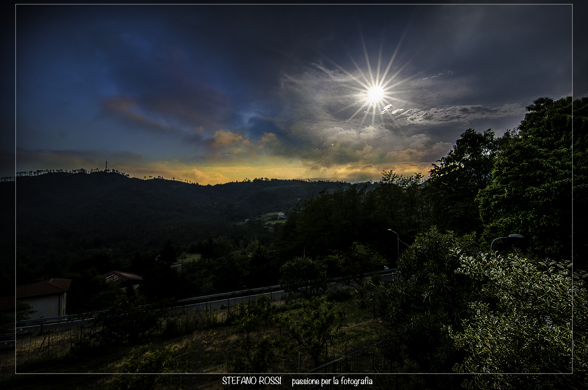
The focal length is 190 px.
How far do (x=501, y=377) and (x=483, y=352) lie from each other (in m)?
0.34

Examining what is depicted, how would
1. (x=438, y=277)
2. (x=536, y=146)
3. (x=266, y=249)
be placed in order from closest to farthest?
1. (x=438, y=277)
2. (x=536, y=146)
3. (x=266, y=249)

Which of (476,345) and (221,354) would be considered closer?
(476,345)

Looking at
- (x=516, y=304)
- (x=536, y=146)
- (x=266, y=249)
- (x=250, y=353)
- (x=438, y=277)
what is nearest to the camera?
(x=516, y=304)

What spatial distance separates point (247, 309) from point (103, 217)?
39.7 ft

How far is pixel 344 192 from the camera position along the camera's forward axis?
1838cm

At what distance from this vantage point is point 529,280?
2744 millimetres

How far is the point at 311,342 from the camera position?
452 cm

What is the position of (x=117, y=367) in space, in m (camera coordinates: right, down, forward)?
(-4.26, 4.16, 4.56)

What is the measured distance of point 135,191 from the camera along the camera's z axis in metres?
13.4

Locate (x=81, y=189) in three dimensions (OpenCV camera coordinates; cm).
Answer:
(-1115, -30, 996)

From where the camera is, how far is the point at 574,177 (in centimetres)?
585

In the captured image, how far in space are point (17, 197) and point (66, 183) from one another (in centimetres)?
370

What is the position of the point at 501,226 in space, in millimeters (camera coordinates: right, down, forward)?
(8095, 1231, 7395)

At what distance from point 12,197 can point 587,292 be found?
12.0 metres

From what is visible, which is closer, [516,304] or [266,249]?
[516,304]

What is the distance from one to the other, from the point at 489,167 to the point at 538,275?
1105cm

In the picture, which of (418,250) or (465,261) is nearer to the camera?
(465,261)

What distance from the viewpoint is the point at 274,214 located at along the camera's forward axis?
898 inches

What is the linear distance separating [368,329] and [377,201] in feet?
46.9

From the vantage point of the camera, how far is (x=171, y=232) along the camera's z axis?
60.6 feet

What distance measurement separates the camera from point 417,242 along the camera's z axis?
4.82 meters

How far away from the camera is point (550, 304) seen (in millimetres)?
2637
